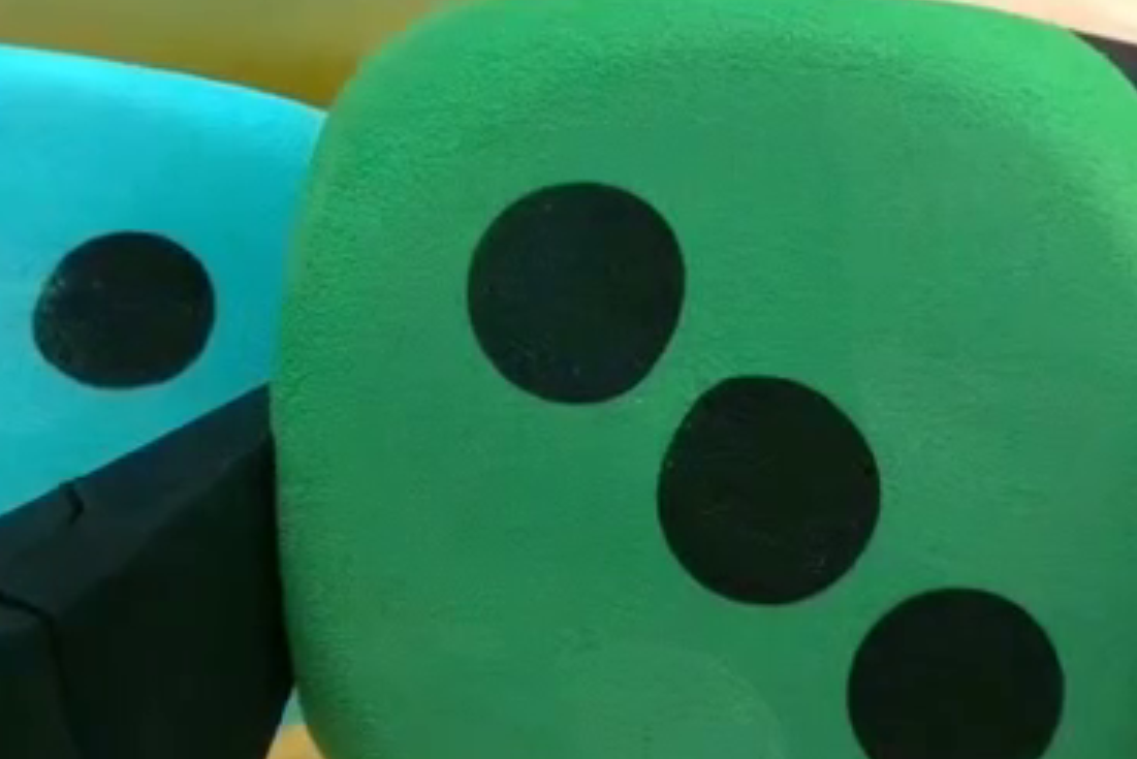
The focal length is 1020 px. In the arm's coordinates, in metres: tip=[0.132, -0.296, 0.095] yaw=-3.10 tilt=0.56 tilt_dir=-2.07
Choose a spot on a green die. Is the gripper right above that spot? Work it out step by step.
Green die: pixel (745, 382)
Spot straight below the gripper: (747, 411)
Error right in the image ≈ -0.013 m
Error up in the image ≈ 0.004 m
Image right, in the arm's axes = (cos(yaw), sin(yaw)) = (cos(-3.10), sin(-3.10)) = (-0.999, -0.042)
Image up, in the arm's axes = (-sin(yaw), cos(yaw)) = (0.042, -0.999)
Move = error right · image right + error up · image up = -0.013 · (-0.999, -0.042) + 0.004 · (0.042, -0.999) = (0.013, -0.003) m
New position = tip + move = (0.132, -0.296) + (0.013, -0.003) = (0.145, -0.299) m
Distance to move = √(0.013² + (-0.003)²) = 0.013 m
Lined up (within 0.02 m)? 0.013 < 0.02, so yes
